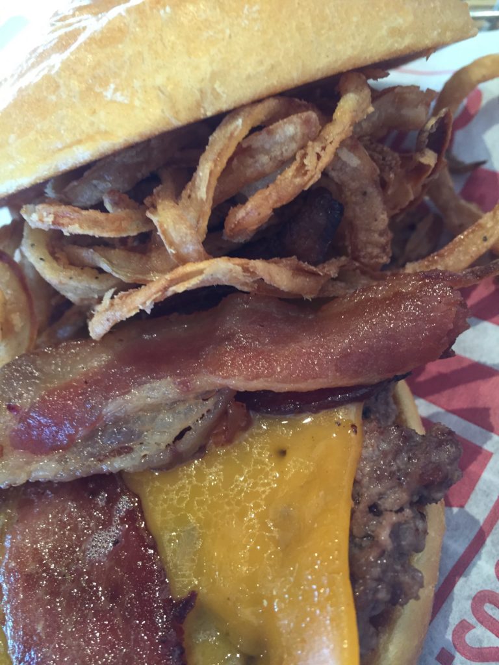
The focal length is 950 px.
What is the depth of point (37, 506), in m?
0.240
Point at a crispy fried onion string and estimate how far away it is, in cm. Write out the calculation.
Position in the image: (216, 275)
Edges: (96, 306), (345, 260)
Apparent size = √((345 − 96)² + (306 − 260)²) = 253 px
True size ≈ 6.0 cm
Distance from the camera = focal length × true size / apparent size = 950 × 6.0 / 253 = 22.5 cm
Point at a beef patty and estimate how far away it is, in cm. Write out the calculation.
Position in the image: (393, 511)
Edges: (363, 657), (389, 391)
Apparent size = √((389 − 363)² + (657 − 391)²) = 267 px
True size ≈ 6.3 cm
Distance from the camera = focal length × true size / apparent size = 950 × 6.3 / 267 = 22.4 cm
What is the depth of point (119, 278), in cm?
23.9
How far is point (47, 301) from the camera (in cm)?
26.4
